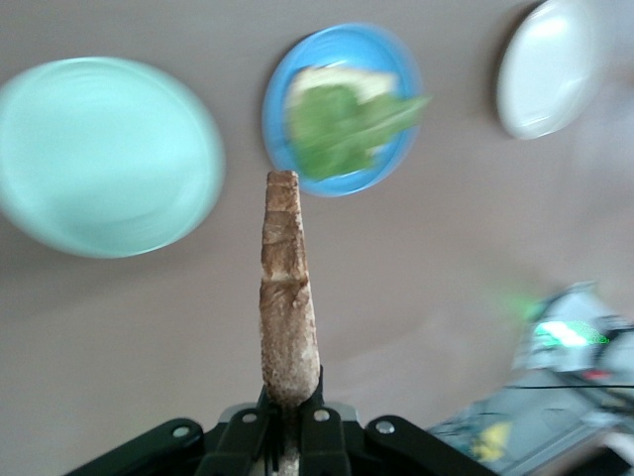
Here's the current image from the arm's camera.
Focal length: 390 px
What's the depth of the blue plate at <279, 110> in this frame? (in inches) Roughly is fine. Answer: 17 in
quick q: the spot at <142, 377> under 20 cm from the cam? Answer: no
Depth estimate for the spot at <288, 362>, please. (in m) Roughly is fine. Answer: 0.13 m
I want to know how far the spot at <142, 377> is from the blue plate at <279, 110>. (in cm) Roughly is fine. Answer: 41 cm
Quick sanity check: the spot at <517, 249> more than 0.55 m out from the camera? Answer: yes
